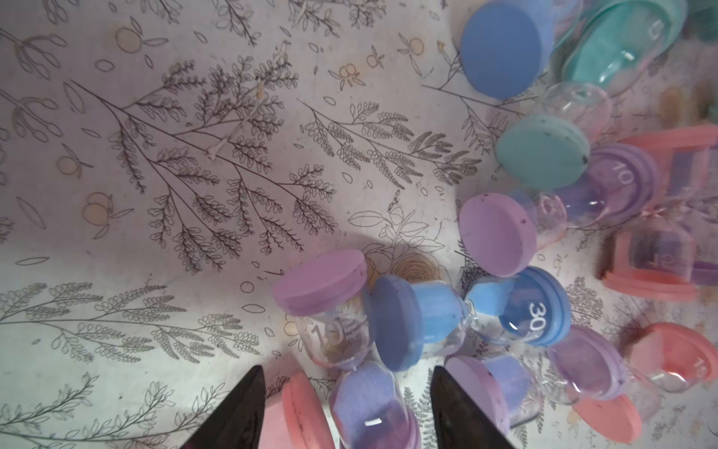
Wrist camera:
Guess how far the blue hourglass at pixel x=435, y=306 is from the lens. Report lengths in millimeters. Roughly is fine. It's 119 millimetres away.
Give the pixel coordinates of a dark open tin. I don't see the dark open tin anywhere in the frame.
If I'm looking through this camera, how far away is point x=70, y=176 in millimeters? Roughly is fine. It's about 103 millimetres away.
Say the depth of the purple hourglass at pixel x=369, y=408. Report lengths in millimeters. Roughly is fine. Close to 118 millimetres.
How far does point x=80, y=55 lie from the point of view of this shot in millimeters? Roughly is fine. Approximately 100 millimetres.
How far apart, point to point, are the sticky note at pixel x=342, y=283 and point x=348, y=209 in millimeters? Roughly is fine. I can't tell, because I don't see any sticky note.
